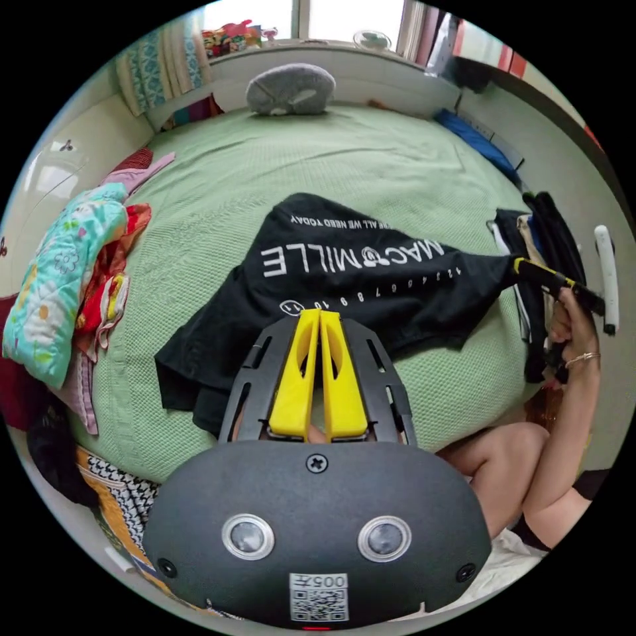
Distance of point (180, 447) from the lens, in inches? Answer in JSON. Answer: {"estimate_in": 8.8}
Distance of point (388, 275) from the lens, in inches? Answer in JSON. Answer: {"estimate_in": 10.6}
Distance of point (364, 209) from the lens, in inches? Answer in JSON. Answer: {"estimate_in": 13.3}
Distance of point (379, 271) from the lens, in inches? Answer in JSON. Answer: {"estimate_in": 10.6}
